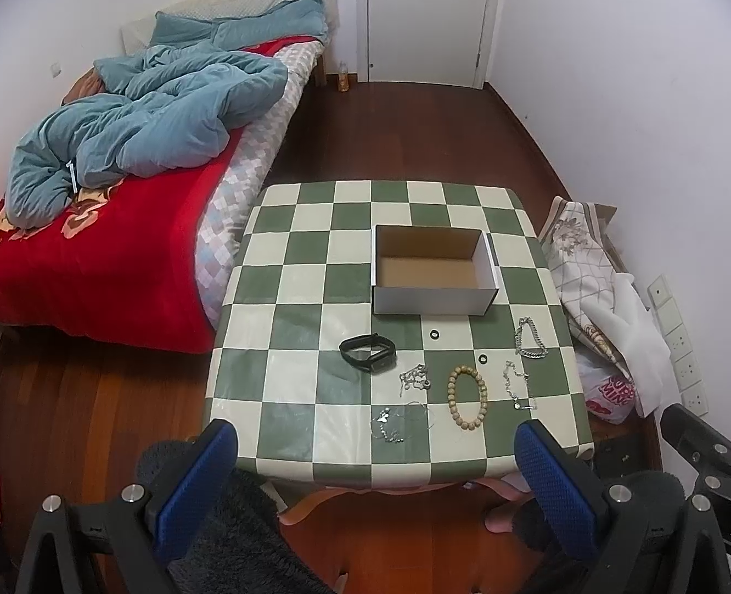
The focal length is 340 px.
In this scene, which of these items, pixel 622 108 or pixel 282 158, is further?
pixel 282 158

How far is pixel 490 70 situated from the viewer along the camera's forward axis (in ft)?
6.510

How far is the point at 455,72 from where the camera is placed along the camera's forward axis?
2048 millimetres

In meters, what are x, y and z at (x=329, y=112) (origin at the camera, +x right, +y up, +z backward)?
(-0.228, 1.139, -1.850)

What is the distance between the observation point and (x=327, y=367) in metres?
0.469

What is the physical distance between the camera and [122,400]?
2.828 feet

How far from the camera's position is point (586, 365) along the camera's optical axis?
79.8cm

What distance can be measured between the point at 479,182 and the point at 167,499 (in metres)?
1.595

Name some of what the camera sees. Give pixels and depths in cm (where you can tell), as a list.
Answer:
- open empty cardboard box [435, 272]: 56.0 cm
- bed [96, 246]: 57.1 cm
- green-and-white checked cloth [290, 366]: 46.9 cm
- wooden bead bracelet [467, 398]
- closed door [426, 10]
- black wristband [368, 352]: 48.1 cm

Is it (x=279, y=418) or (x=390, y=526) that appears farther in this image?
(x=390, y=526)

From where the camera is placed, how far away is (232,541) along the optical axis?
0.271 m

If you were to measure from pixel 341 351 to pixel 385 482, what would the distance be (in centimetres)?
19.1

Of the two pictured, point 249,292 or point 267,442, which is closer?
point 267,442

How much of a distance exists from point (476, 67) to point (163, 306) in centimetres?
253.5

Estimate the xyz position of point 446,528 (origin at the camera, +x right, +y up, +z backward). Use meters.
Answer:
(0.202, -0.574, -0.676)

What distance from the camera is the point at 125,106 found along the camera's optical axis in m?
0.723

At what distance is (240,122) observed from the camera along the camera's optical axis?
2.545ft

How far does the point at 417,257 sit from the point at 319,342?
0.225 m
